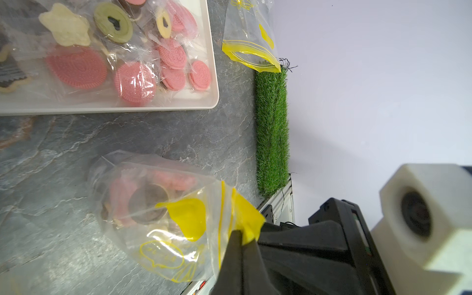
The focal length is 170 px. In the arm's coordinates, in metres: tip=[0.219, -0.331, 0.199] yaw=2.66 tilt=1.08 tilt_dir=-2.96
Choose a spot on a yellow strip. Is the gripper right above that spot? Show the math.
Yellow strip: at (223, 193)
Spot straight below the gripper: (111, 201)
Offset right in the image ≈ -0.004 m
Offset up in the image ≈ 0.024 m
Image right, in the arm's axes = (cos(yaw), sin(yaw)) = (cos(2.66), sin(2.66)) = (-0.886, 0.463)
Image up, in the arm's axes = (-sin(yaw), cos(yaw)) = (-0.463, -0.886)
Move = offset right × image right + offset up × image up = -0.004 × (-0.886, 0.463) + 0.024 × (-0.463, -0.886) = (-0.008, -0.023) m
Goal = tip + move = (0.219, -0.331) + (-0.008, -0.023) = (0.211, -0.354) m
Distance to move = √((-0.008)² + (-0.023)²) = 0.024 m
Lined up (within 0.02 m)? 0.024 ≥ 0.02, so no
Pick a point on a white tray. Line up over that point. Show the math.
White tray: at (194, 101)
Spot straight below the gripper: (111, 201)
Offset right in the image ≈ 0.104 m
Offset up in the image ≈ 0.140 m
Image right, in the arm's axes = (cos(yaw), sin(yaw)) = (cos(2.66), sin(2.66)) = (-0.886, 0.463)
Image up, in the arm's axes = (-sin(yaw), cos(yaw)) = (-0.463, -0.886)
Move = offset right × image right + offset up × image up = 0.104 × (-0.886, 0.463) + 0.140 × (-0.463, -0.886) = (-0.157, -0.076) m
Goal = tip + move = (0.219, -0.331) + (-0.157, -0.076) = (0.062, -0.407) m
Distance to move = √((-0.157)² + (-0.076)²) = 0.174 m
Already lined up (within 0.02 m)? 0.174 ≥ 0.02, so no
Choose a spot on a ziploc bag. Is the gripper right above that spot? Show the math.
Ziploc bag: at (248, 46)
Spot straight below the gripper: (111, 201)
Offset right in the image ≈ 0.210 m
Offset up in the image ≈ 0.280 m
Image right, in the arm's axes = (cos(yaw), sin(yaw)) = (cos(2.66), sin(2.66)) = (-0.886, 0.463)
Image up, in the arm's axes = (-sin(yaw), cos(yaw)) = (-0.463, -0.886)
Move = offset right × image right + offset up × image up = 0.210 × (-0.886, 0.463) + 0.280 × (-0.463, -0.886) = (-0.316, -0.151) m
Goal = tip + move = (0.219, -0.331) + (-0.316, -0.151) = (-0.097, -0.482) m
Distance to move = √((-0.316)² + (-0.151)²) = 0.350 m
Lined up (within 0.02 m)? 0.350 ≥ 0.02, so no
